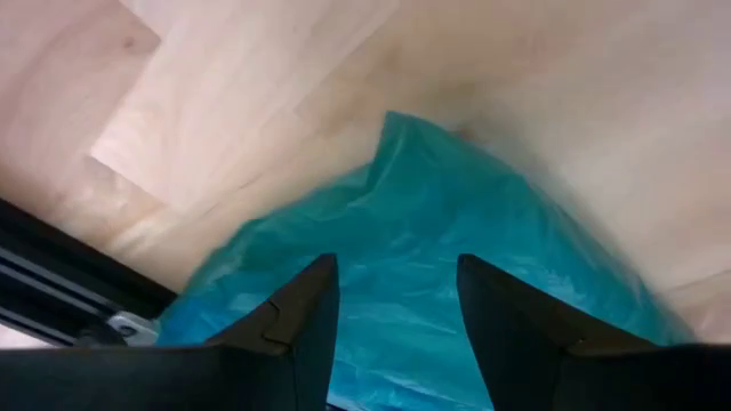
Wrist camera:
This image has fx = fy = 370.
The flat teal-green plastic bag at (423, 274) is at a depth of 0.16 meters.
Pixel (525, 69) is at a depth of 0.12 meters.
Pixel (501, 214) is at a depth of 0.15 meters.
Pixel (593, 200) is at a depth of 0.15 meters.
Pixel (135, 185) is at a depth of 0.15 meters.
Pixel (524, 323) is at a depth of 0.07 meters.
